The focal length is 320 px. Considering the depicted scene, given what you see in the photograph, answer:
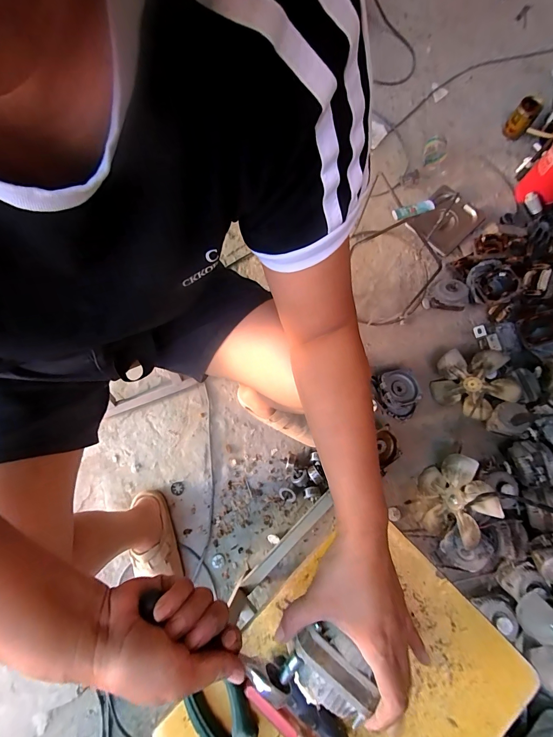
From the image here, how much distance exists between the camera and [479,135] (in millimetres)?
1030

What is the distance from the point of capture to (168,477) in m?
0.805

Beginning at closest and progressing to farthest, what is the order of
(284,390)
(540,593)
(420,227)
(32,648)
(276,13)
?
1. (276,13)
2. (32,648)
3. (284,390)
4. (540,593)
5. (420,227)

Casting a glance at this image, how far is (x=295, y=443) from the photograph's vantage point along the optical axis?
81.5cm

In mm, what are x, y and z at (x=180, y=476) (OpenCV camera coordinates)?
(-237, 268, 804)

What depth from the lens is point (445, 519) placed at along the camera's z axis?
71.2cm

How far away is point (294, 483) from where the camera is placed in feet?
2.524

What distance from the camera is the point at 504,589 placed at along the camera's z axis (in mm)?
697

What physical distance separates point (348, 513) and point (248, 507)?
550 millimetres

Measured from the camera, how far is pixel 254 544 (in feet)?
2.508

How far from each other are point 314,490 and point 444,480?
30.0 centimetres

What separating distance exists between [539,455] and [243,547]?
2.231 ft

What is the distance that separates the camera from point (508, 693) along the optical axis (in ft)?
1.049

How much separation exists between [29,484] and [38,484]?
1.0 centimetres

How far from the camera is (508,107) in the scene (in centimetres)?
99.5

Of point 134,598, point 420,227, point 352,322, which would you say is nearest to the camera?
point 134,598

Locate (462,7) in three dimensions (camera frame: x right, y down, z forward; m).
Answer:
(0.673, -1.307, 1.175)

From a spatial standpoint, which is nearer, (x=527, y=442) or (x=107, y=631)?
(x=107, y=631)

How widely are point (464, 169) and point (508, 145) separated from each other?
0.559 feet

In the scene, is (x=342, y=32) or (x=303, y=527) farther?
(x=303, y=527)

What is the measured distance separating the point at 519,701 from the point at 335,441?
31.4 cm

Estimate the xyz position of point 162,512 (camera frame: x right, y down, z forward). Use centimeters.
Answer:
(-26.5, 33.4, 75.4)
